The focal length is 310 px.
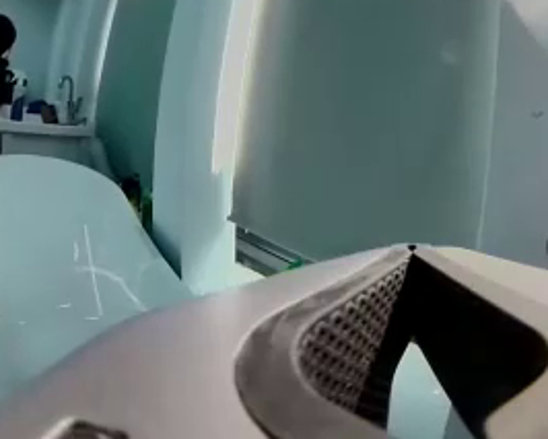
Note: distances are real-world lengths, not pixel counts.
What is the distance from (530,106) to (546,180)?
9.1cm

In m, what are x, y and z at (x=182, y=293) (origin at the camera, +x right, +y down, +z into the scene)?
(-0.235, 0.192, 0.888)

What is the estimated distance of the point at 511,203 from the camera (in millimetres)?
299

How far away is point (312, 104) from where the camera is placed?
73.8 cm

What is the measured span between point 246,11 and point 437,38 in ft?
2.13

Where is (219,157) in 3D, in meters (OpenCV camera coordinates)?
(-0.171, -0.181, 1.002)

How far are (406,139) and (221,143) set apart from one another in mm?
605

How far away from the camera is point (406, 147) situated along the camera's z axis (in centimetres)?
56.4

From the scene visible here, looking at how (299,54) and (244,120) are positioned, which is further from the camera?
(244,120)

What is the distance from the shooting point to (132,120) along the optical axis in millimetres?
1739

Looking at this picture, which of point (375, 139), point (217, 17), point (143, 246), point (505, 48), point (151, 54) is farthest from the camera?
point (151, 54)

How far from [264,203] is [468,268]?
866mm

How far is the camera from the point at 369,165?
64.4cm

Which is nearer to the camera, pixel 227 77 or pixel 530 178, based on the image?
pixel 530 178

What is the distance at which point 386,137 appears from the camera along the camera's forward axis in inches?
23.47

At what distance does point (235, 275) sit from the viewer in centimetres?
116.4

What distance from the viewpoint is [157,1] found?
1479 mm

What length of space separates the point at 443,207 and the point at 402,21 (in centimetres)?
39.1

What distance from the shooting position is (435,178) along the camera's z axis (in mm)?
532

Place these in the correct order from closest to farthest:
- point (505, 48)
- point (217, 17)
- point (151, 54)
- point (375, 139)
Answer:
point (505, 48)
point (375, 139)
point (217, 17)
point (151, 54)

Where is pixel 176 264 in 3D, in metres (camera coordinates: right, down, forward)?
(-0.301, 0.145, 1.068)

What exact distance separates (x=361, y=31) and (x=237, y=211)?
2.201 ft

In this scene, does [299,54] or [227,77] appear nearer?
[299,54]
